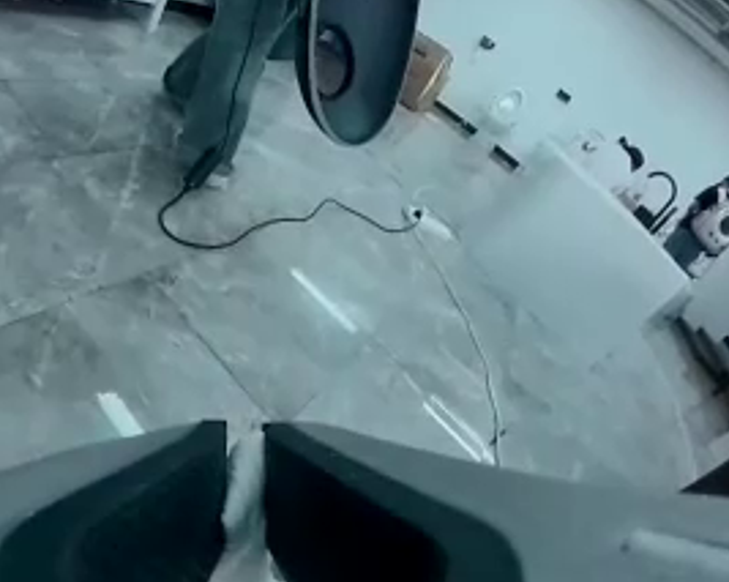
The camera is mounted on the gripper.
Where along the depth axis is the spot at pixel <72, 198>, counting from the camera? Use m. 0.72 m.
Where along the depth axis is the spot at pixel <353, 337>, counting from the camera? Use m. 1.03 m.
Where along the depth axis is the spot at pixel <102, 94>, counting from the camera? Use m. 1.03 m.
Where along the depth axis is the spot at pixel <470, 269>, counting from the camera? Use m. 1.80 m.
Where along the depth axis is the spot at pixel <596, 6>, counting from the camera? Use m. 4.00 m.
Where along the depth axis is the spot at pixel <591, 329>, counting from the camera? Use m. 1.83 m.
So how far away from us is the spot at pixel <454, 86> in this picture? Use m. 4.96 m from the camera.
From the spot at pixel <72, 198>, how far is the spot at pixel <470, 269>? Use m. Just about 1.52 m.
